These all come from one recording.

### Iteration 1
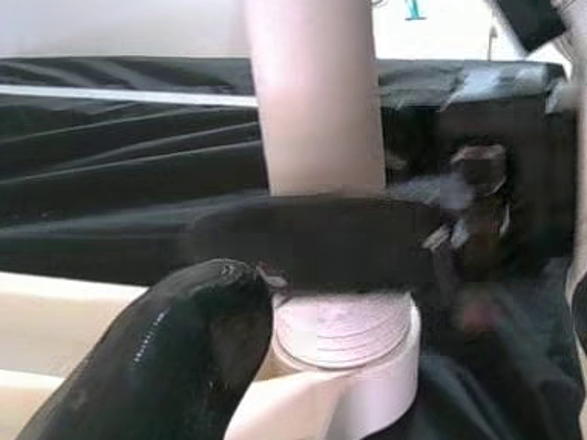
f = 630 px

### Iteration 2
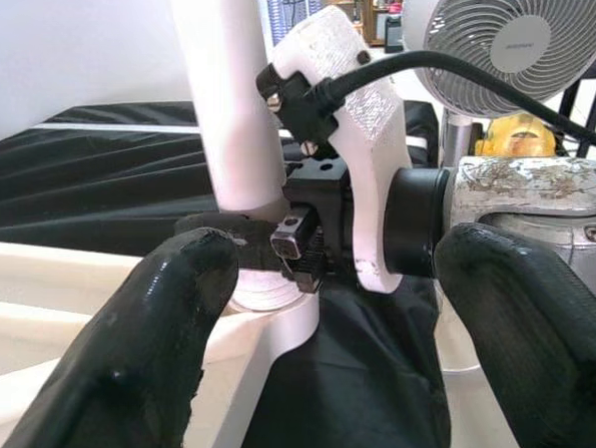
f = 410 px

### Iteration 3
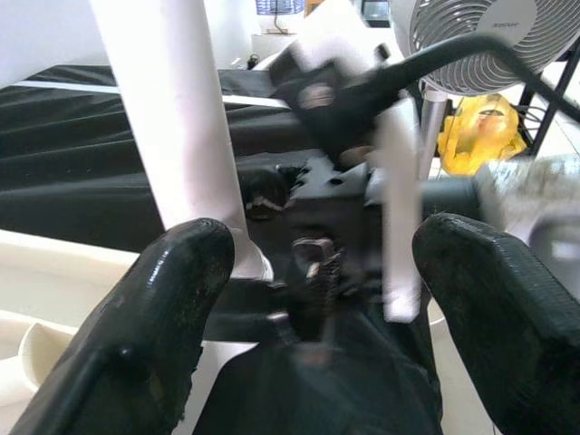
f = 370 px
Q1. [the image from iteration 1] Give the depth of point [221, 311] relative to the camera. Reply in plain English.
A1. The camera is 84 mm from point [221, 311].

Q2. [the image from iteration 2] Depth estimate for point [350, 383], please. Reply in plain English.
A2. It's roughly 253 mm from the lens.

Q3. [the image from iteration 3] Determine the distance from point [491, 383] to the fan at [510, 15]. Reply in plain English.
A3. That's roughly 482 mm.

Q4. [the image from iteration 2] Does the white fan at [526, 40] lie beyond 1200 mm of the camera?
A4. no

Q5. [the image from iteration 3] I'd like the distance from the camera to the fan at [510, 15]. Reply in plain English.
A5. Estimated at 410 mm.

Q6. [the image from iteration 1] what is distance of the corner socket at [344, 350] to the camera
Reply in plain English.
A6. 236 mm from the camera.

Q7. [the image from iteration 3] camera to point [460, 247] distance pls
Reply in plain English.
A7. Somewhere near 81 mm.

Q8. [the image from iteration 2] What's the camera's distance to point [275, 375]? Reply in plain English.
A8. Maybe 260 mm.

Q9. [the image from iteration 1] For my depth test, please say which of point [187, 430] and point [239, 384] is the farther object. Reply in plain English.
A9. My answer is point [239, 384].

